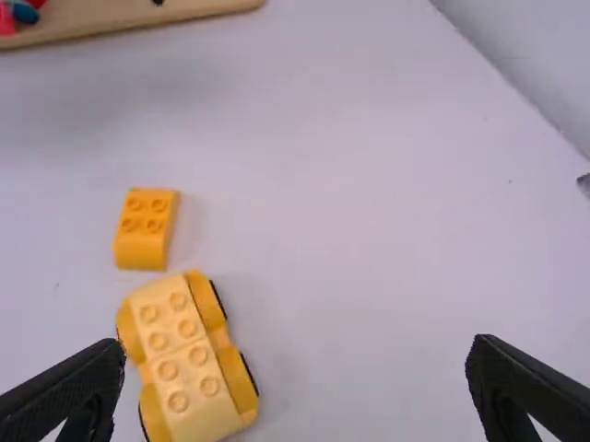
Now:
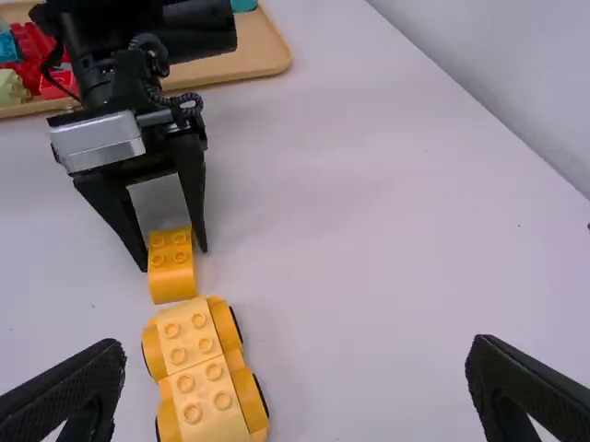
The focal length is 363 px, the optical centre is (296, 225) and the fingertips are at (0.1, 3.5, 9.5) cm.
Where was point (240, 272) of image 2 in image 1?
[217, 239]
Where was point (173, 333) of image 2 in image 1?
[150, 316]
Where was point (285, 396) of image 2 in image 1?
[273, 370]
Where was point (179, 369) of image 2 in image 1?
[159, 355]
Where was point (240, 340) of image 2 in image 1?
[223, 316]
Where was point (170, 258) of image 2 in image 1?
[141, 224]
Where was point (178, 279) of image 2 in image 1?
[148, 248]
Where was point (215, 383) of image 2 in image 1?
[199, 368]
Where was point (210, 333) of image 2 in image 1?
[191, 315]
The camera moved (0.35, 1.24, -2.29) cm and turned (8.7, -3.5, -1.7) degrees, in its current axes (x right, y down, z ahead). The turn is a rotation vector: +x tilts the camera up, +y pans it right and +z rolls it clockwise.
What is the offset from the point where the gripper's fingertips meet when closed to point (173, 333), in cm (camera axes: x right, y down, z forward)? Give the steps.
Same point in image 1: (150, 316)
Lens distortion: small
Without the rotation = (150, 316) rotated by (-8.7, 3.5, 1.7) degrees = (165, 370)
Parallax in y = 370 − 333 = 37 px
Pixels from centre = 370 − 225 = 145 px
Depth = (focal length × move down − pixels from centre × move ahead) / parallax = (363 × 1.24 − 145 × (-2.29)) / 37 = (450.12 − (-332.05)) / 37 = 782.17 / 37 = 21.1 cm
Right of the camera = (x − centre x) × depth / focal length = (173 − 296) × 21.1 / 363 = -7.1 cm
Down from the camera = (y − centre y) × depth / focal length = (333 − 225) × 21.1 / 363 = 6.3 cm
From the fingertips = (right, down, depth) − fingertips = (-7.1, 6.3, 21.1) − (0.1, 3.5, 9.5) = (-7.2, 2.8, 11.6) cm
Would closing now pinch that exact spot? no
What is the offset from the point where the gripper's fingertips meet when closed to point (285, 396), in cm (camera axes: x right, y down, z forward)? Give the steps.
Same point in image 1: (273, 370)
Lens distortion: small
Without the rotation = (273, 370) rotated by (-8.7, 3.5, 1.7) degrees = (289, 438)
Parallax in y = 438 − 396 = 42 px
Pixels from centre = 438 − 225 = 213 px
Depth = (focal length × move down − pixels from centre × move ahead) / parallax = (363 × 1.24 − 213 × (-2.29)) / 42 = (450.12 − (-487.77)) / 42 = 937.89 / 42 = 22.3 cm
Right of the camera = (x − centre x) × depth / focal length = (285 − 296) × 22.3 / 363 = -0.7 cm
Down from the camera = (y − centre y) × depth / focal length = (396 − 225) × 22.3 / 363 = 10.5 cm
From the fingertips = (right, down, depth) − fingertips = (-0.7, 10.5, 22.3) − (0.1, 3.5, 9.5) = (-0.8, 7.0, 12.8) cm
Would closing now pinch that exact spot? no
